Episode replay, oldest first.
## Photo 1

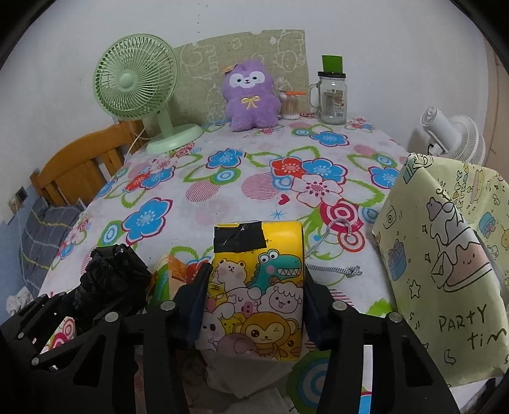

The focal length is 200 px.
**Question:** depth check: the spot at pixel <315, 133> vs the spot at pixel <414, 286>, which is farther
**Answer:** spot at pixel <315, 133>

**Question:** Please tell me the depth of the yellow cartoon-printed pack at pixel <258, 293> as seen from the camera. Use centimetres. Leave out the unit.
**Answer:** 9.1

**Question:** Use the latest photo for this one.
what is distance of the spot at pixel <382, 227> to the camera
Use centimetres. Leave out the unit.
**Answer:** 14.9

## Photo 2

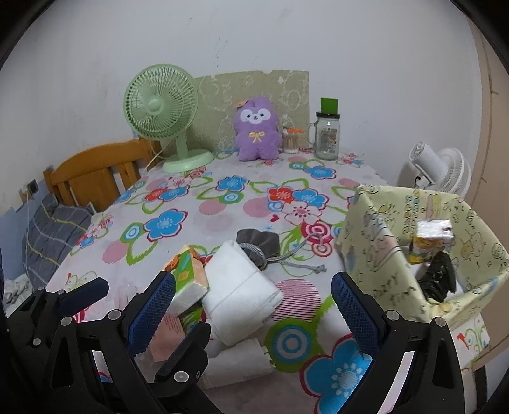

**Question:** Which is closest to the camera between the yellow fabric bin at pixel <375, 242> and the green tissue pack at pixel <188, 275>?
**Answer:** yellow fabric bin

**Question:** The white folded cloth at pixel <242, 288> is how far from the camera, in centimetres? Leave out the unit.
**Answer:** 16.8

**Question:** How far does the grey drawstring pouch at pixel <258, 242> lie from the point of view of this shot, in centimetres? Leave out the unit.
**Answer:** 22.9

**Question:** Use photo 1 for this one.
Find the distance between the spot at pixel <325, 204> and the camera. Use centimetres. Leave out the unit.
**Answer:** 22.7

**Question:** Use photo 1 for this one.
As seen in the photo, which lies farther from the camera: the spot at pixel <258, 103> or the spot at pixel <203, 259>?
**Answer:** spot at pixel <258, 103>

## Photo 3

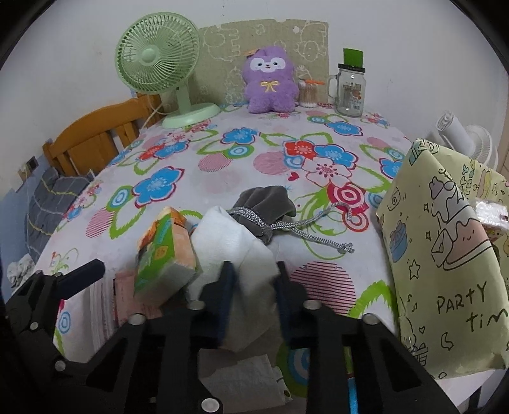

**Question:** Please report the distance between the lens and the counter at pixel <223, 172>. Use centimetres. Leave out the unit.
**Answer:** 26.7

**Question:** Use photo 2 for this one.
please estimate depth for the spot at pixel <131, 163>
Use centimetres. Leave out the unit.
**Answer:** 69.2

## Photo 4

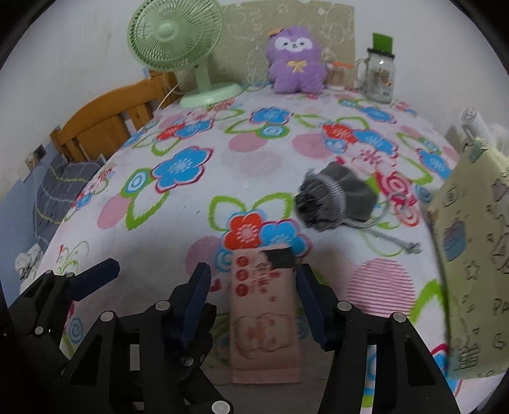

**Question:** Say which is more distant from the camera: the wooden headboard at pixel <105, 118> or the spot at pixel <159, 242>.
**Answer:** wooden headboard at pixel <105, 118>

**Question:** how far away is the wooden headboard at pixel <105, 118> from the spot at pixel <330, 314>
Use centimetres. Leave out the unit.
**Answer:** 95.7

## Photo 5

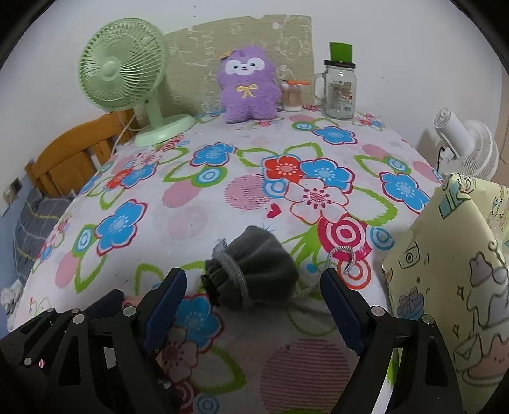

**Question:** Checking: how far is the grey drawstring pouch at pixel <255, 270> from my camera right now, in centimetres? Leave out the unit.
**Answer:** 11.5

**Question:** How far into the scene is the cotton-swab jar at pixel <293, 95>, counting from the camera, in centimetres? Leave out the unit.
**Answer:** 40.9

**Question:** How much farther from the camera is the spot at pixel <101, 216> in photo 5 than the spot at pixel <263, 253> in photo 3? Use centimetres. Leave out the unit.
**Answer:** 11.5

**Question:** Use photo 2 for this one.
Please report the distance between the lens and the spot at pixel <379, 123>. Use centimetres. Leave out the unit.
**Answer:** 57.8

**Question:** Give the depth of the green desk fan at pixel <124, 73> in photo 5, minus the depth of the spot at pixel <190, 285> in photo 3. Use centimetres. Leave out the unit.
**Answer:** 11.3

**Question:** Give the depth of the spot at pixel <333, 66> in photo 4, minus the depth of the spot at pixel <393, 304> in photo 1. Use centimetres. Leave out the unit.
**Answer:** 22.9

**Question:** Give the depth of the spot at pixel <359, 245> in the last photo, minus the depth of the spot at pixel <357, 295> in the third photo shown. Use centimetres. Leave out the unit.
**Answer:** 2.3

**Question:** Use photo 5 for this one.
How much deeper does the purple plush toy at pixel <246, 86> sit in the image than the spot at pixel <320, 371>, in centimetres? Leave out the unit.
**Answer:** 26.6

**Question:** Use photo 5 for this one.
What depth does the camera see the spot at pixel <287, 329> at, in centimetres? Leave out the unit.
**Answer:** 11.8

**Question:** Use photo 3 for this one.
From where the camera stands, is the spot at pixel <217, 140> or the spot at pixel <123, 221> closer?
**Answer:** spot at pixel <123, 221>

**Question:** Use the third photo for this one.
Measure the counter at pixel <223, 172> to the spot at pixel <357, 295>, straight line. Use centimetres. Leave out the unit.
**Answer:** 22.2

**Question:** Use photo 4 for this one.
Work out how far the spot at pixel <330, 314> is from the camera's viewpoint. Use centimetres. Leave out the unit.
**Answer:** 7.3

